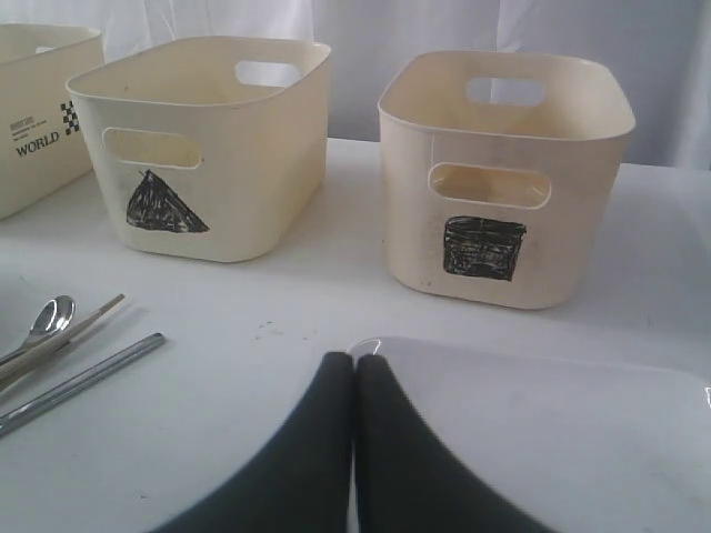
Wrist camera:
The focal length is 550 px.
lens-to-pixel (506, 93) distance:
28 inches
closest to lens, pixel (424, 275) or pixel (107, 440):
Pixel (107, 440)
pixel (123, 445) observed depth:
13 inches
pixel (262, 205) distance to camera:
18 inches
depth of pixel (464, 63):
22 inches
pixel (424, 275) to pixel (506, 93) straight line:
15 inches
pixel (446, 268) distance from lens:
17 inches
